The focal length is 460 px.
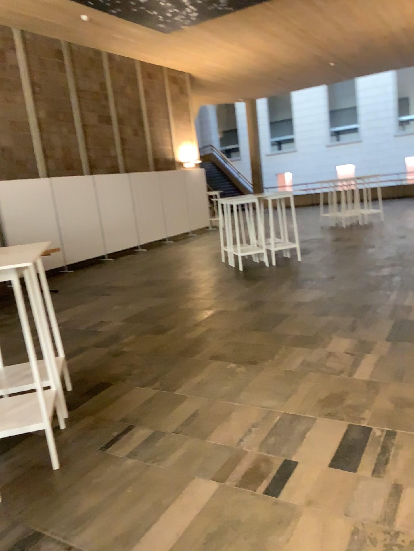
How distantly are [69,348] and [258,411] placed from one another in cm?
223

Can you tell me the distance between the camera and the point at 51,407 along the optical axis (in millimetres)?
2912

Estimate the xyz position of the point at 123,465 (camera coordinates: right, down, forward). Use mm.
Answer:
(-454, 1070, 2500)

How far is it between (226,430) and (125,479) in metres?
0.66

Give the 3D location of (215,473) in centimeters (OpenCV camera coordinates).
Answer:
(5, 104, 233)

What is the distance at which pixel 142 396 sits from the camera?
3.30 meters

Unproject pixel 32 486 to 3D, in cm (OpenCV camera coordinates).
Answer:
(-91, 114, 240)

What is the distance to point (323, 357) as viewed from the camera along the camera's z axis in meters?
3.57

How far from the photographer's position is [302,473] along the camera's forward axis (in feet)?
7.35

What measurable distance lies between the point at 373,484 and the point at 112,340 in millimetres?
2971

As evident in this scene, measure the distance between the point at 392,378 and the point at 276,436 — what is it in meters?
1.02

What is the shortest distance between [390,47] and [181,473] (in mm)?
2555

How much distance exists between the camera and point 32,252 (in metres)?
2.81

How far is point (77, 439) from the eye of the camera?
2.81 m

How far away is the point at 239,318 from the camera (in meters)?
4.80

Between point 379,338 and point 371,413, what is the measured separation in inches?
48.9

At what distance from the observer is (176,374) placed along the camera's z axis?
3598mm

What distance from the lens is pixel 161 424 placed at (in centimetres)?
288
